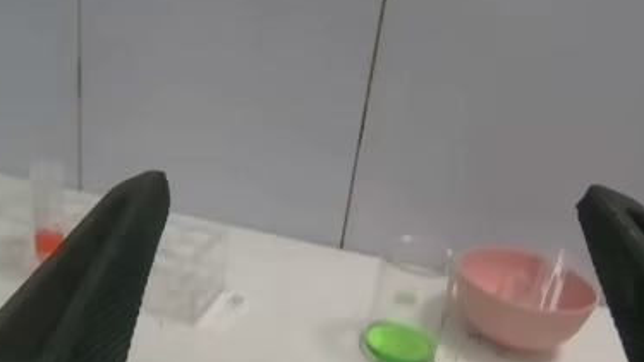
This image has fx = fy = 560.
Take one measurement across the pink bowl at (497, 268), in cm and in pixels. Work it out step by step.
Physical size ≈ 12.7 cm
Edge pixels: (457, 272), (579, 327)
Apparent size = √((579 − 457)² + (327 − 272)²) = 134 px
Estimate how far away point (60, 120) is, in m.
0.79
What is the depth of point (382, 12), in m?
0.65
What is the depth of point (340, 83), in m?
0.69
